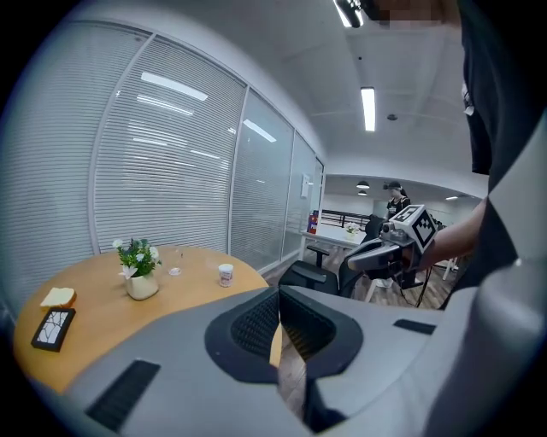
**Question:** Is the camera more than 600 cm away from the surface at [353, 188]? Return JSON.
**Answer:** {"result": false}

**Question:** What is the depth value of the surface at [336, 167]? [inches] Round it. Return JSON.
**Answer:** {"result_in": 138}

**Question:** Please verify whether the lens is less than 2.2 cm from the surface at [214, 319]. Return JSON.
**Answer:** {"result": false}

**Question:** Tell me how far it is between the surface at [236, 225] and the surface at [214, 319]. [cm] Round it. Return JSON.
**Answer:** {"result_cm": 134}

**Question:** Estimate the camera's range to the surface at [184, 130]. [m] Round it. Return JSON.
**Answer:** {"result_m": 0.75}

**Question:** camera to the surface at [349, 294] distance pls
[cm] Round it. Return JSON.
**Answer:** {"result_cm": 77}

